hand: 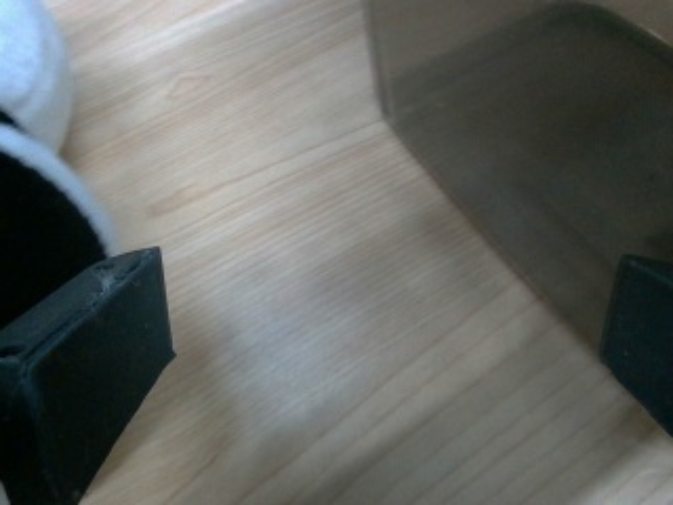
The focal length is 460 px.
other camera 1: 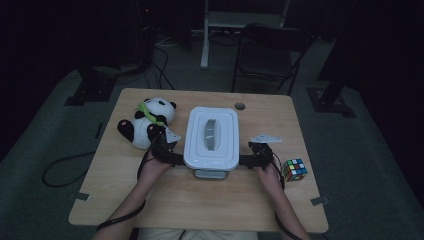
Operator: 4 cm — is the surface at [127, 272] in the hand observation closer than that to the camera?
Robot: no
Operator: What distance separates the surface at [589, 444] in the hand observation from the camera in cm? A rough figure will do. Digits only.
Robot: 12
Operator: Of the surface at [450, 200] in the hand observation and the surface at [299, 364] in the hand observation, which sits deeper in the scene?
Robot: surface at [450, 200] in the hand observation
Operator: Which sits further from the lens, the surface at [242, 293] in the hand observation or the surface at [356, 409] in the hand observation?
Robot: surface at [242, 293] in the hand observation
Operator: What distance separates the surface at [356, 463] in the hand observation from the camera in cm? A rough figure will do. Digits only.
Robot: 13
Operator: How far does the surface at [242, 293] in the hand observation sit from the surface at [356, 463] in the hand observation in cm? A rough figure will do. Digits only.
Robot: 6
